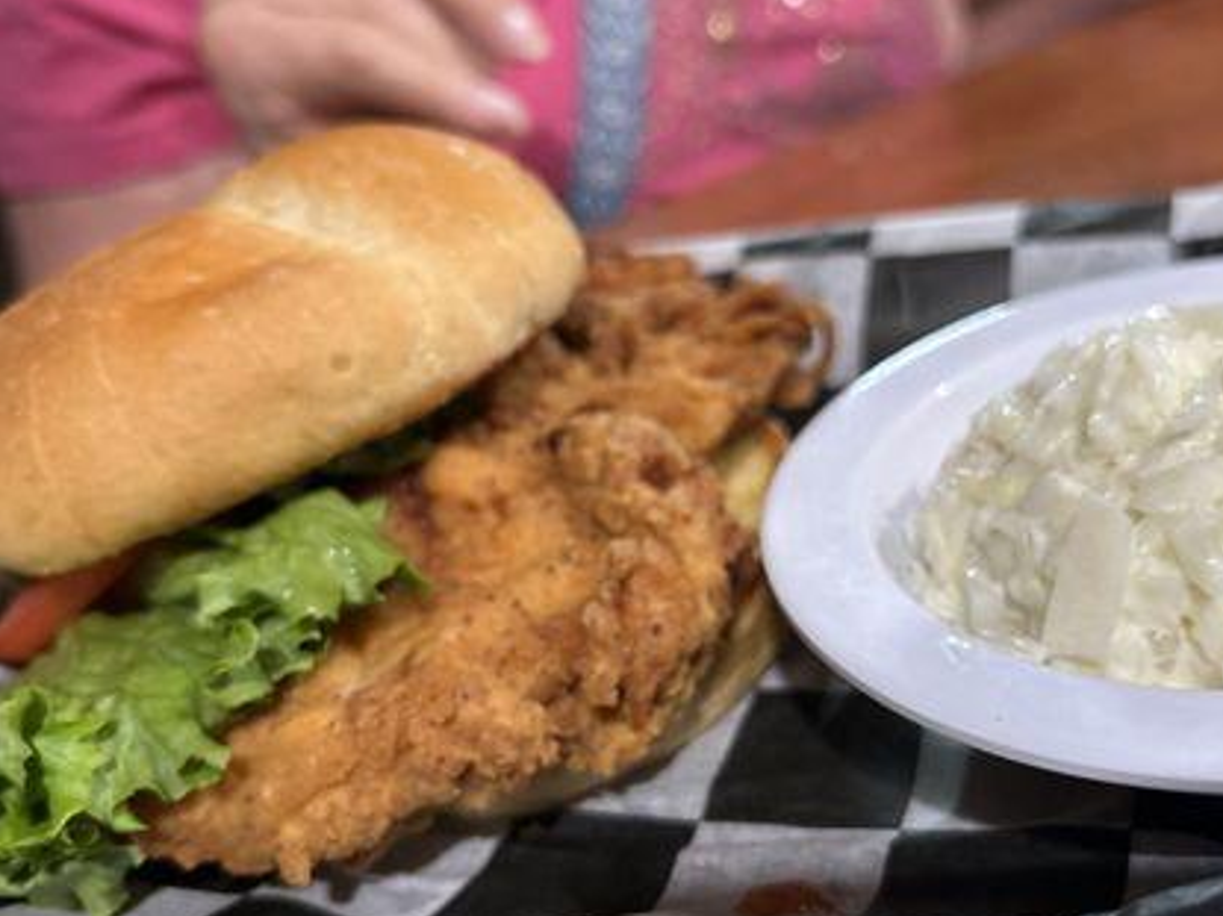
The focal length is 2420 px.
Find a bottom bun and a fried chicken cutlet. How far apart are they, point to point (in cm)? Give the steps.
Bottom bun: at (717, 673), depth ≈ 41.7 cm
Fried chicken cutlet: at (526, 578), depth ≈ 40.9 cm
Gap in the image plane ≈ 3.6 cm
Depth gap = 41.7 − 40.9 = 0.8 cm
Straight-line distance = √(gap in the image plane² + depth gap²) = √(3.6² + 0.8²) = 3.7 cm
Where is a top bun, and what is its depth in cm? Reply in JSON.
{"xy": [240, 346], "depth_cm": 40.0}
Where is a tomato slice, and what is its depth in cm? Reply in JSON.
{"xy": [48, 608], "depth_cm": 43.3}
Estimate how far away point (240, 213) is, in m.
0.438
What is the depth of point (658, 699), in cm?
39.2
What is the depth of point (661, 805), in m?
0.412
